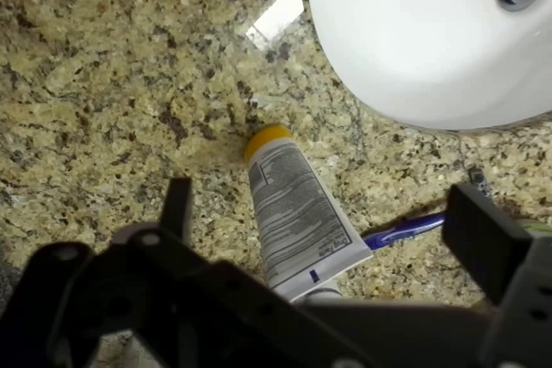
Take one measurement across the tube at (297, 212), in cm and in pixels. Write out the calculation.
True span ≈ 5.1 cm
Endpoints: (259, 239), (328, 192)
Apparent span = √((328 − 259)² + (239 − 192)²) = 83 px
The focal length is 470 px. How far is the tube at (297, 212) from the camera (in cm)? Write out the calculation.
Distance from the camera = focal length × true span / apparent span = 470 × 5.1 / 83 = 28.9 cm
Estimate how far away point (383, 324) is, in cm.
8.9
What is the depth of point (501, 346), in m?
0.073
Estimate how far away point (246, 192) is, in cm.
40.5
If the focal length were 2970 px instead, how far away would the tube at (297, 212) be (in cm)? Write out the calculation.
Distance from the camera = focal length × true span / apparent span = 2970 × 5.1 / 83 = 182.5 cm
